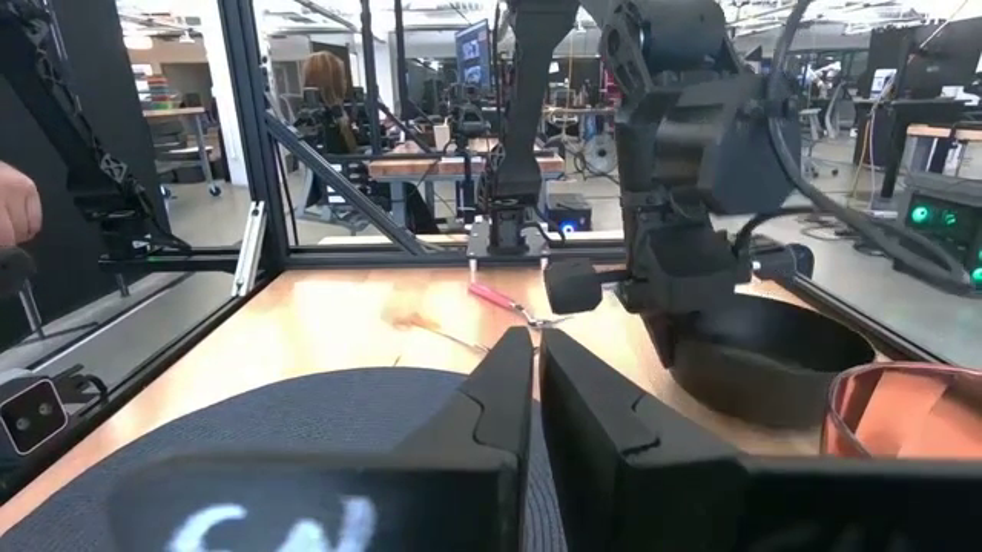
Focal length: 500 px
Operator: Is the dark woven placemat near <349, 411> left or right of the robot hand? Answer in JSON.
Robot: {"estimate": "left"}
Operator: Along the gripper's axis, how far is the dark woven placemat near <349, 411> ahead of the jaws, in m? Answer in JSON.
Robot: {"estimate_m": 0.266}
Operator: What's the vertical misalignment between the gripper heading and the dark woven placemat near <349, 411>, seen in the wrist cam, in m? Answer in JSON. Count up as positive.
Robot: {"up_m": -0.208}
